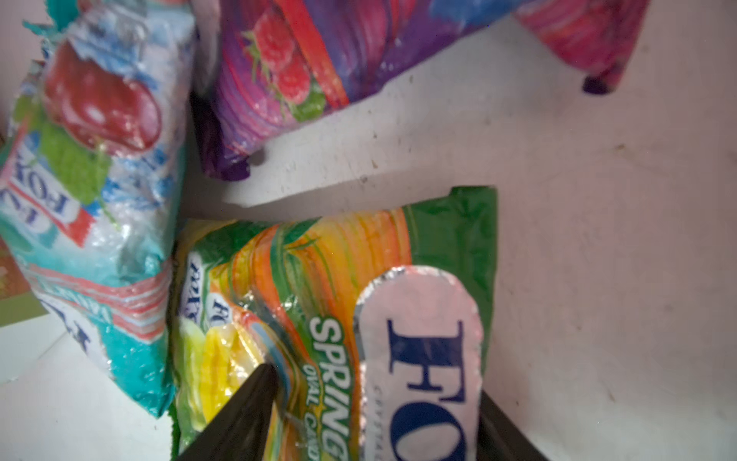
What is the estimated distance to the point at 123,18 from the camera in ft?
0.20

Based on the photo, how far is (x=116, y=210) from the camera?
0.241 feet

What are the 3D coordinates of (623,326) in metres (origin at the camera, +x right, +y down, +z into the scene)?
(0.079, 0.026, 0.075)

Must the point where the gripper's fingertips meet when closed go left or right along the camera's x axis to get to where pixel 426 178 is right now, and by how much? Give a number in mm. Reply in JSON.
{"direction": "right", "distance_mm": 26}

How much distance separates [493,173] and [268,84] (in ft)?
0.23

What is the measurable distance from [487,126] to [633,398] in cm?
8.8

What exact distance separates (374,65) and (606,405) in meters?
0.12

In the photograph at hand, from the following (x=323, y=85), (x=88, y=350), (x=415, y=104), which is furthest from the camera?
(x=88, y=350)

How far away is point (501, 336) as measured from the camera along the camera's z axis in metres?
0.09

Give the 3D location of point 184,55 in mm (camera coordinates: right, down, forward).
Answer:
(-42, -40, 64)

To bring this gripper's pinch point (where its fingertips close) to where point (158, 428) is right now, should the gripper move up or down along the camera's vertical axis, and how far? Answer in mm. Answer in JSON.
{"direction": "down", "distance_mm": 68}

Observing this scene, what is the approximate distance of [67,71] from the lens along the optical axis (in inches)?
2.58

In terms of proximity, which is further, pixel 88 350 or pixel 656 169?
pixel 88 350

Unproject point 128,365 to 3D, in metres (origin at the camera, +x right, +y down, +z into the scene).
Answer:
(-0.088, 0.050, 0.101)

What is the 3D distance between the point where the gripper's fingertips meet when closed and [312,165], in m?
0.07

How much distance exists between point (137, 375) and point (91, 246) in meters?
0.05

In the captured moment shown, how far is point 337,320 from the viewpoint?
0.234ft

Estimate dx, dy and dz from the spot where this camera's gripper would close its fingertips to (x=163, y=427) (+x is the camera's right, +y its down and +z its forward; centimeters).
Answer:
(-11.8, 6.6, 6.7)

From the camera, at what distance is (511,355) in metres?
0.09

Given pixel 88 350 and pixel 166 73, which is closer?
pixel 166 73

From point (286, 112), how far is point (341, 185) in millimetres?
34

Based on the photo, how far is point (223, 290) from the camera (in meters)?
0.09

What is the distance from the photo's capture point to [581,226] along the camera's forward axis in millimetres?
75

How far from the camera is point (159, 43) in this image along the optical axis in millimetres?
62

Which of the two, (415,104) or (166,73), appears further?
(415,104)

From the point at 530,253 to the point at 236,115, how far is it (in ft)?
0.32

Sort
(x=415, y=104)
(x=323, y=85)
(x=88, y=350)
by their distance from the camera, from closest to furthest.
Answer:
(x=323, y=85)
(x=415, y=104)
(x=88, y=350)
